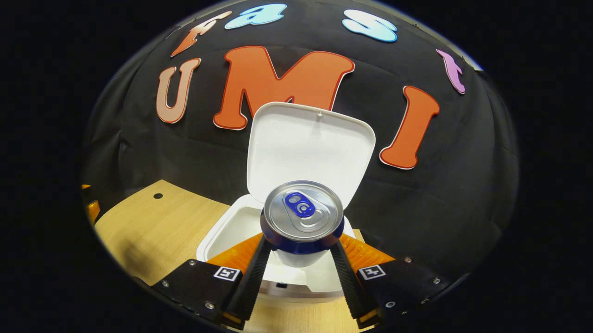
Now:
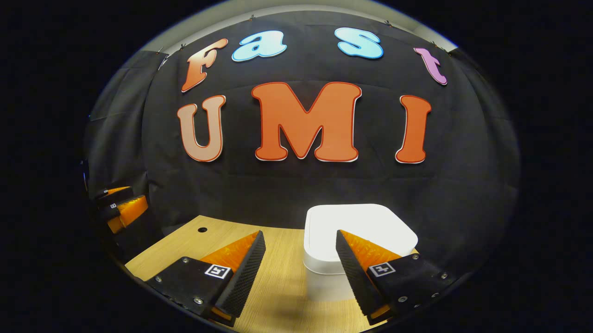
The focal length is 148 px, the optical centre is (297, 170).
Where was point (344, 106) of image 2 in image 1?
[328, 79]
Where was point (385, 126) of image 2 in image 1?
[375, 114]
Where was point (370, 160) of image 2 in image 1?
hidden
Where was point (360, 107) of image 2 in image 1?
[348, 84]
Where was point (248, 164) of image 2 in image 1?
[207, 130]
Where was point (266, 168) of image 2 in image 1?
[223, 137]
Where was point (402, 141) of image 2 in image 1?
[393, 139]
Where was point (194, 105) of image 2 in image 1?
[174, 68]
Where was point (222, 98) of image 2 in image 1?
[198, 60]
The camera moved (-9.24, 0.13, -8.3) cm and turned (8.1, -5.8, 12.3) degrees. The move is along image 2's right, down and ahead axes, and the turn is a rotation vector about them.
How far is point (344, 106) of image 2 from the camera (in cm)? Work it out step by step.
Same point in image 1: (328, 79)
Lens distortion: too large to triangulate
Estimated depth ~ 39.9 cm
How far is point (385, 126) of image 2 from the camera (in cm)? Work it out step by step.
Same point in image 1: (375, 114)
Lens distortion: too large to triangulate
Estimated depth ~ 41.5 cm
